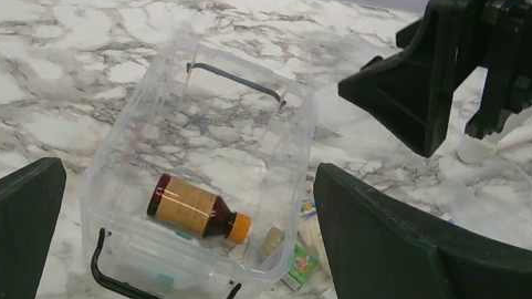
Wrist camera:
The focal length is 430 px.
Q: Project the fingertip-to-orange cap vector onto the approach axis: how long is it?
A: Around 99 mm forward.
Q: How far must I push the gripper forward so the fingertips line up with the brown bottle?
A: Still 113 mm.
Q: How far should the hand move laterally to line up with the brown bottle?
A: 5 mm to the right, more or less.
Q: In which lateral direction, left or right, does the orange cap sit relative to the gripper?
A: I'd say right.
